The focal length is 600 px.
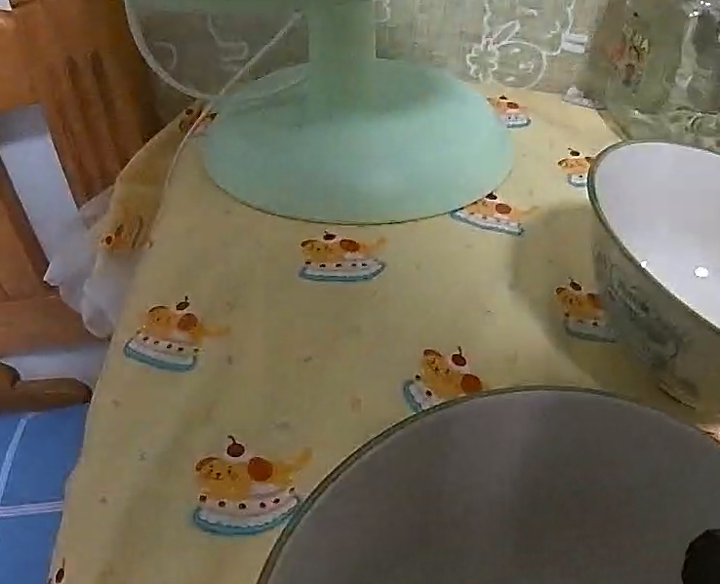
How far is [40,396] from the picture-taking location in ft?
2.07

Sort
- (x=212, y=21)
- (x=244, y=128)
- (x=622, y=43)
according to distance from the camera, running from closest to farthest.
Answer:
(x=244, y=128) → (x=622, y=43) → (x=212, y=21)

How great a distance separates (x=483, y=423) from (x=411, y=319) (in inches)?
4.59

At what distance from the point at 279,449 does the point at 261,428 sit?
1.1 centimetres

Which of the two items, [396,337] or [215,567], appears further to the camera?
[396,337]

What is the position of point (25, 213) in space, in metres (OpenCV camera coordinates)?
(-0.295, -0.089, 0.482)

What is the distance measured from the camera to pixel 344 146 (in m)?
0.30

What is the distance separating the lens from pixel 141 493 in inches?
7.12

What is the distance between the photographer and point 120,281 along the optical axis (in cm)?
39.0

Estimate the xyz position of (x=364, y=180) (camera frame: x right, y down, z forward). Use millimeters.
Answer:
(2, -55, 293)

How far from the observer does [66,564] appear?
16.4 cm

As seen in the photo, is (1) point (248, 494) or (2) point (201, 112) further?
(2) point (201, 112)

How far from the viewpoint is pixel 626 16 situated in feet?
1.13

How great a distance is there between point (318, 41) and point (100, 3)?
6.59 inches

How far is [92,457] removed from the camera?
0.19 meters

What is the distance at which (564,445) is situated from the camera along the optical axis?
127mm

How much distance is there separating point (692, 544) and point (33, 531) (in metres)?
0.53

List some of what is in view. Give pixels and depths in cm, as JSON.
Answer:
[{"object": "grey-shaded bowl", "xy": [538, 542], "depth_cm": 12.7}, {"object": "yellow tablecloth", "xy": [341, 328], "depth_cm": 23.5}]
